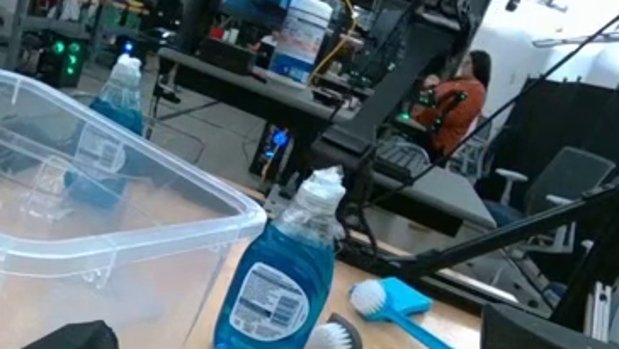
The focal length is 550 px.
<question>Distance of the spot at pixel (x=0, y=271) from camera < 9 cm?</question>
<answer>no</answer>
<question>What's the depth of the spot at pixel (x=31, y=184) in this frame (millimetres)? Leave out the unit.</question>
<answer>395</answer>
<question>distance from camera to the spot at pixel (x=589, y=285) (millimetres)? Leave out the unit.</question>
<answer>780</answer>
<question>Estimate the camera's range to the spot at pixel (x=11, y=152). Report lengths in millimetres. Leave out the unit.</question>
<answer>398</answer>
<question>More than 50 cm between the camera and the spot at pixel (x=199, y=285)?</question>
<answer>no</answer>
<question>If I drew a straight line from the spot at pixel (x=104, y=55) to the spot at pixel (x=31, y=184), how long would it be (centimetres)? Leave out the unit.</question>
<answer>451.6</answer>
